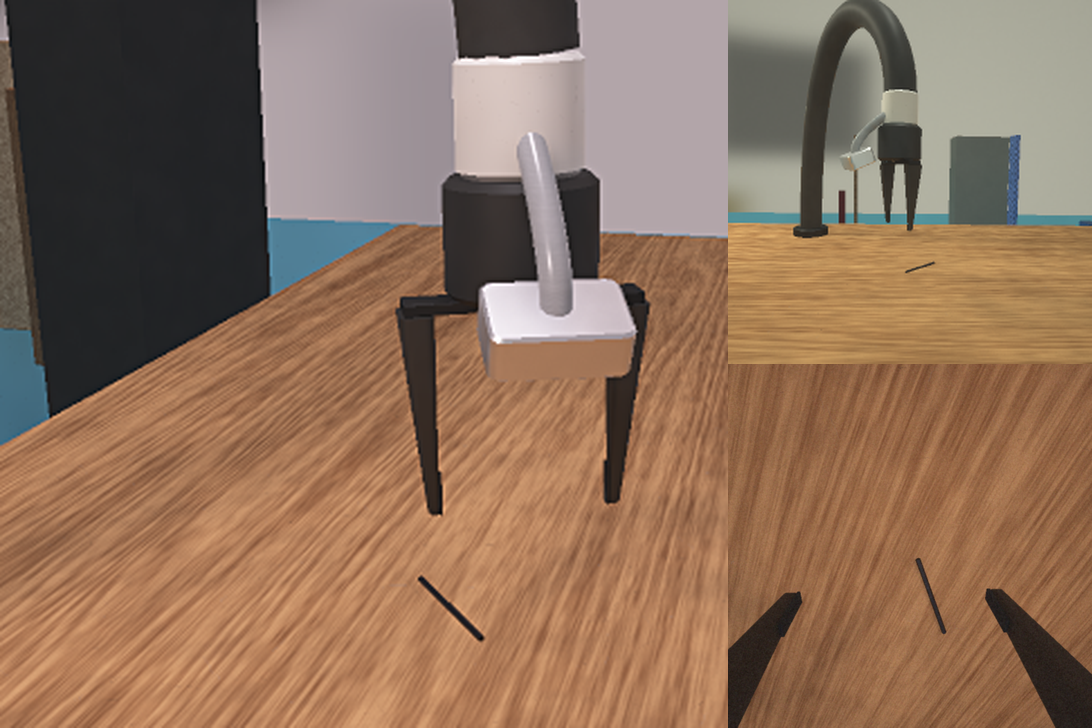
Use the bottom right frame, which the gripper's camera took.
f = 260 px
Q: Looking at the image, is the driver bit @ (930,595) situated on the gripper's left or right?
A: Right.
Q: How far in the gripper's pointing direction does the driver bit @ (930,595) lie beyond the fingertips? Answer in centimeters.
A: 8.4 centimeters.
